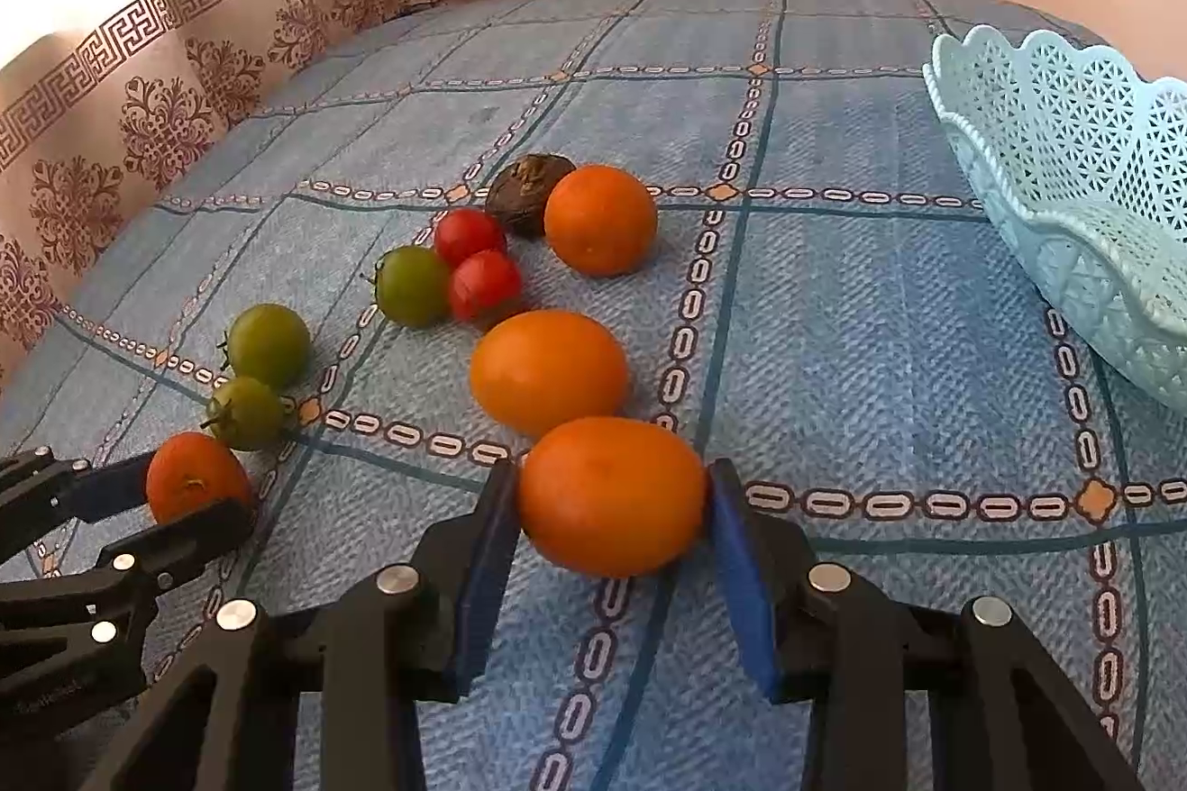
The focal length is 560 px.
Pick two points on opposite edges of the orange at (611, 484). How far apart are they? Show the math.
Physical size ≈ 3.4 cm
Edges: (601, 577), (619, 418)
Size in the image = √((619 - 601)² + (577 - 418)²) = 160 px
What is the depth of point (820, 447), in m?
0.14
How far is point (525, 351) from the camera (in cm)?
14.2
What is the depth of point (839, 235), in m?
0.19
